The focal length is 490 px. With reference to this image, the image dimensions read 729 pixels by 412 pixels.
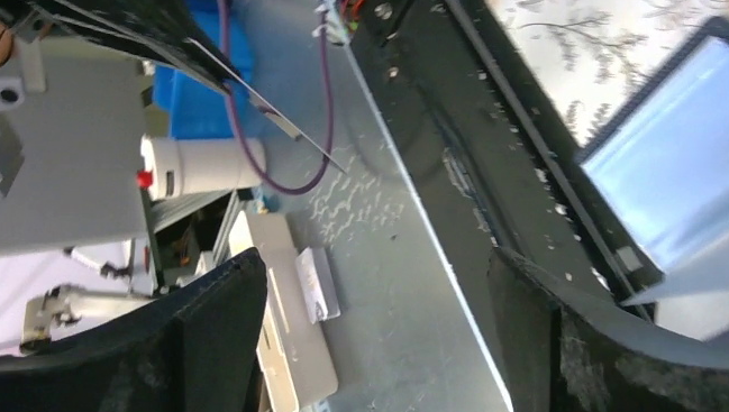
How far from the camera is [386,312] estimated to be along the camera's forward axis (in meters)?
0.496

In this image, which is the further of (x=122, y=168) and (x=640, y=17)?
(x=122, y=168)

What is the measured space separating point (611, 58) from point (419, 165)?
0.186 metres

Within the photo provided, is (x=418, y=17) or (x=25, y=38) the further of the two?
(x=418, y=17)

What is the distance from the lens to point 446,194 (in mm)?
395

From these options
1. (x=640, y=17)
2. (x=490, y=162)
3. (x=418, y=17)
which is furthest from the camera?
(x=418, y=17)

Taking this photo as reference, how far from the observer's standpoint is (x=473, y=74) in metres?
0.358

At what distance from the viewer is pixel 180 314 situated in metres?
0.091

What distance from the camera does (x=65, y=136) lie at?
2258 millimetres

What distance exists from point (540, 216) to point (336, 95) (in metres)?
0.290

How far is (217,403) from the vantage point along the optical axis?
103 millimetres

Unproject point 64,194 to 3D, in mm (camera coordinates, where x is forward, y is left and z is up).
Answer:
(2164, 1318, 50)

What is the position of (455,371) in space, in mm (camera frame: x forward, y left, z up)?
(414, -78, -140)

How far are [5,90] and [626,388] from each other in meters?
0.914

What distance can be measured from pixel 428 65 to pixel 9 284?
131.05 inches

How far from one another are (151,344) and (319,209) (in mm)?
528

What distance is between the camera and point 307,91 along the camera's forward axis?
0.599 meters

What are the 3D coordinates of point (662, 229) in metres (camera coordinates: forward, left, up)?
(0.244, -0.154, -0.012)

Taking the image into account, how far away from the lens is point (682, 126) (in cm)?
23.0

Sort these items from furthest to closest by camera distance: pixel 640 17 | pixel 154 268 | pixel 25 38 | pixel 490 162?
pixel 154 268
pixel 490 162
pixel 640 17
pixel 25 38

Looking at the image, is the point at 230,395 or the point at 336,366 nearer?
the point at 230,395

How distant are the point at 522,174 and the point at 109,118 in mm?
2484

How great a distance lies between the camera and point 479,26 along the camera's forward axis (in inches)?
13.90
